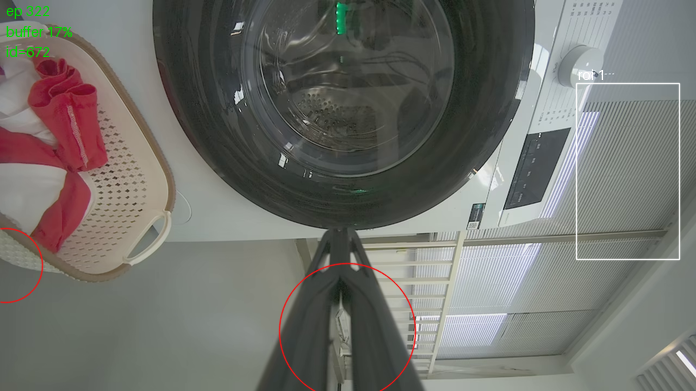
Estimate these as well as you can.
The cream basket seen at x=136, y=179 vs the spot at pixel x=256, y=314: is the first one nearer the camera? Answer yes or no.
yes
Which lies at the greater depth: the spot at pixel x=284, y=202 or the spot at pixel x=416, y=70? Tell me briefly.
Looks like the spot at pixel x=284, y=202.
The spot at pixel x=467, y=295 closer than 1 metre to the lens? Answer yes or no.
no
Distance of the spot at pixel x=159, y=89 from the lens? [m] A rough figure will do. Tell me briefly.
Roughly 0.39 metres from the viewpoint.
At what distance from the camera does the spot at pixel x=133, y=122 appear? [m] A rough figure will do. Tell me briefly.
Depth: 0.41 metres.
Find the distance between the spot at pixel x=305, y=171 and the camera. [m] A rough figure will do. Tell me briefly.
It's roughly 0.46 metres from the lens.
